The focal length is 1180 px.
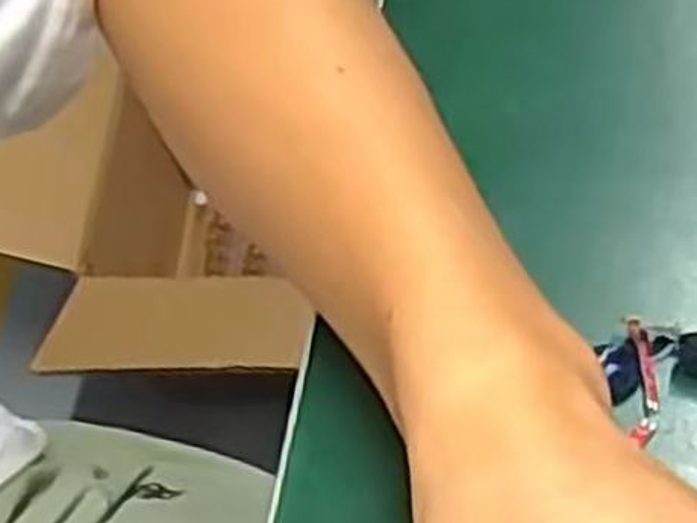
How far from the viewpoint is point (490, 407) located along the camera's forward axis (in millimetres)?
237

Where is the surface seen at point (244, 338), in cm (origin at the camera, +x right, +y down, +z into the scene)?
(-7.7, 6.0, 92.7)

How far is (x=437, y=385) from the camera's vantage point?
243 millimetres

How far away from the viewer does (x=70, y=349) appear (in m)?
0.954

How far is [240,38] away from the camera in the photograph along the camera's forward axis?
0.316 metres

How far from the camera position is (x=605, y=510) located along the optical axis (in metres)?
0.209

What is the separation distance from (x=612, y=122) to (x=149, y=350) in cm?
64.7

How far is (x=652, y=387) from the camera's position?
0.299 meters

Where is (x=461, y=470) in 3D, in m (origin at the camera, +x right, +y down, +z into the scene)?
(0.022, 0.041, 0.232)

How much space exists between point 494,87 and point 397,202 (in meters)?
0.105

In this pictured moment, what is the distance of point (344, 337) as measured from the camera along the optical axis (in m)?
0.291

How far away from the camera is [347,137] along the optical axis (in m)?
0.288

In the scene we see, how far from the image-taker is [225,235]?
123.7 centimetres

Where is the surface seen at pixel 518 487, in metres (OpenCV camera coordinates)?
(0.032, 0.043, 0.221)
